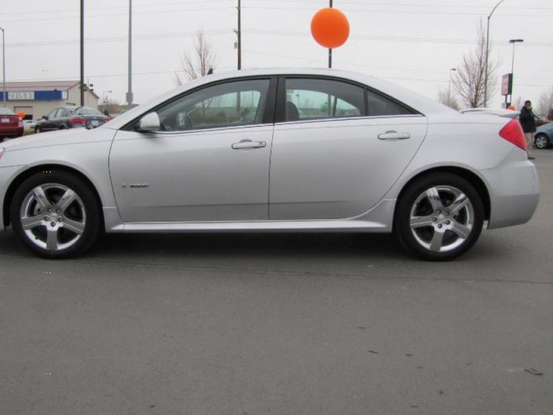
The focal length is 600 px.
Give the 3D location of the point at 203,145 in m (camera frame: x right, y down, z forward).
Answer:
(-0.58, -0.49, 4.75)

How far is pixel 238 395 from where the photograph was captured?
2718 millimetres

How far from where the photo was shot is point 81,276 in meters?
4.51

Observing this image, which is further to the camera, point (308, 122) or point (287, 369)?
point (308, 122)

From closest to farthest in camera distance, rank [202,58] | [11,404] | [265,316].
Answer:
[11,404] < [265,316] < [202,58]

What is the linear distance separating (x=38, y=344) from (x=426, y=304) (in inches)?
94.0

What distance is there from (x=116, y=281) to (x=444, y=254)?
2.61m

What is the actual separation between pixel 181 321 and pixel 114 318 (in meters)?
0.41

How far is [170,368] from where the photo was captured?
2977 millimetres

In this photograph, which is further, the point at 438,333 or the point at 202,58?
the point at 202,58

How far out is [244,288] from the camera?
427 cm

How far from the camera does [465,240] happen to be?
4953mm

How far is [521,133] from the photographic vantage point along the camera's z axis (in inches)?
200

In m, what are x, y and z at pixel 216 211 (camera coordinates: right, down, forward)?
(-0.48, 0.03, 4.81)

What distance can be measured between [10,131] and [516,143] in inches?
898

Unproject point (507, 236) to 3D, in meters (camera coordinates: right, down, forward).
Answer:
(2.30, 0.29, 6.09)

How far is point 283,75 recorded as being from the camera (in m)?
5.01

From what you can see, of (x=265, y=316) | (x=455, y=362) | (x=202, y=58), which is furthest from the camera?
(x=202, y=58)

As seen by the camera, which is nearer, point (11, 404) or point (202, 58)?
point (11, 404)

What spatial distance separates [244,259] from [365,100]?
1.66m

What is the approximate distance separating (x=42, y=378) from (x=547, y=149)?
2435 cm

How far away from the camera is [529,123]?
17653 mm

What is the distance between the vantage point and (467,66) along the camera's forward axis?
144 feet
